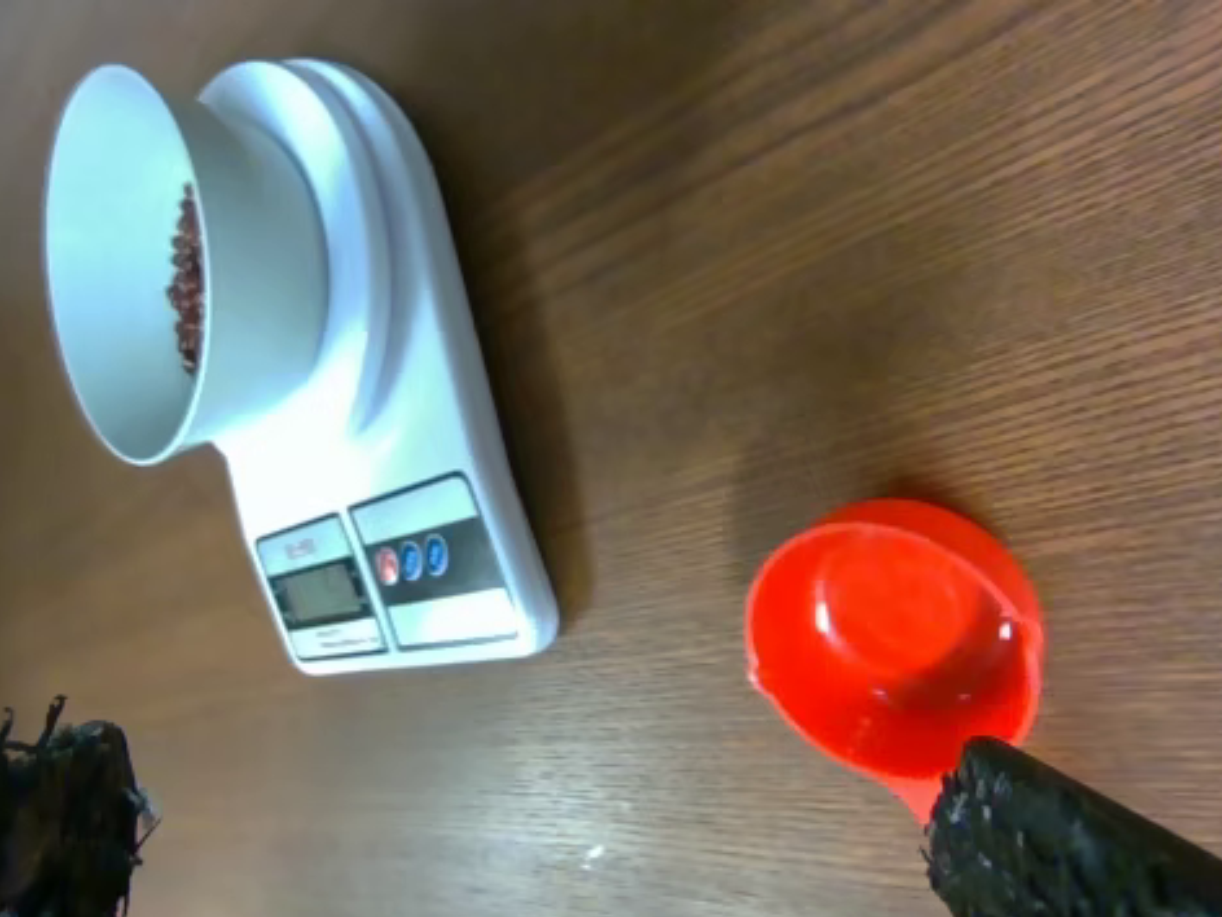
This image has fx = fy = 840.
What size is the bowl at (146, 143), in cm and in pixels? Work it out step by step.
Physical size ≈ 9.6 cm
Edges: (167, 98), (203, 441)
Size in pixels = √((203 − 167)² + (441 − 98)²) = 345 px
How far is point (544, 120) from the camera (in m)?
0.250
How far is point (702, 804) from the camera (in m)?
0.244
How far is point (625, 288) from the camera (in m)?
0.238
